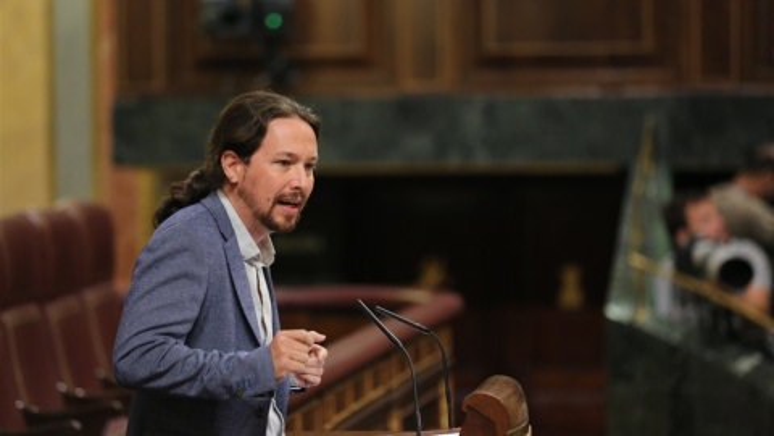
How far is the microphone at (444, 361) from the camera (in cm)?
881.7
